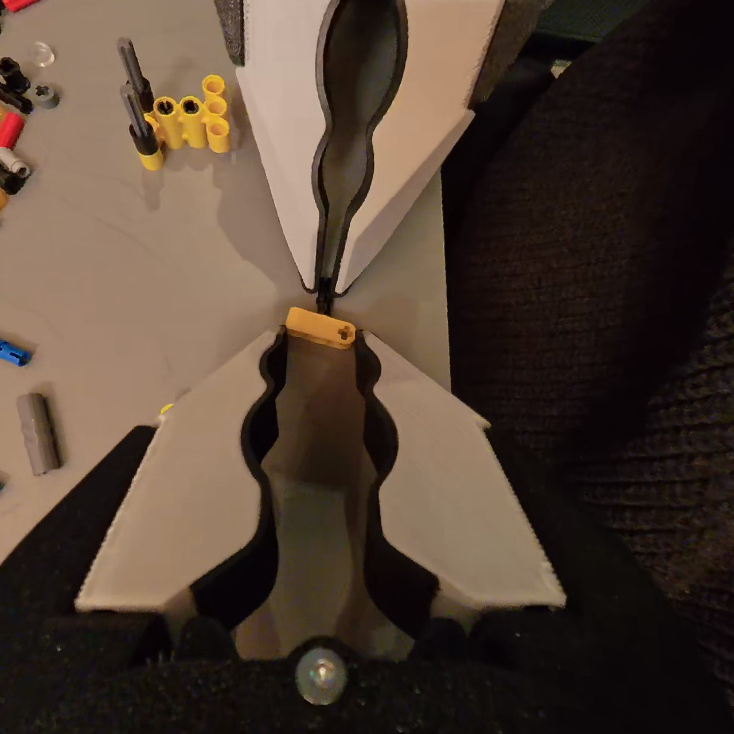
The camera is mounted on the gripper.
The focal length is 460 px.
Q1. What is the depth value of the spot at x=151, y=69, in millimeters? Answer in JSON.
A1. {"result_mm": 166}

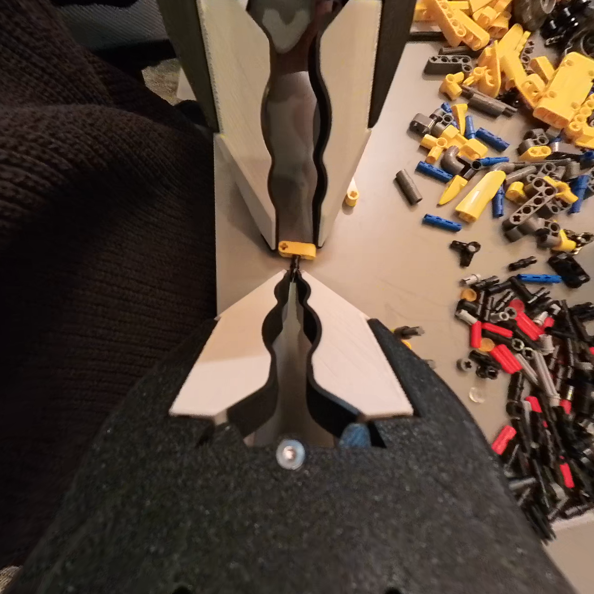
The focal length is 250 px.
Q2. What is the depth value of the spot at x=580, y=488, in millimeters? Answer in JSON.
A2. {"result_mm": 129}

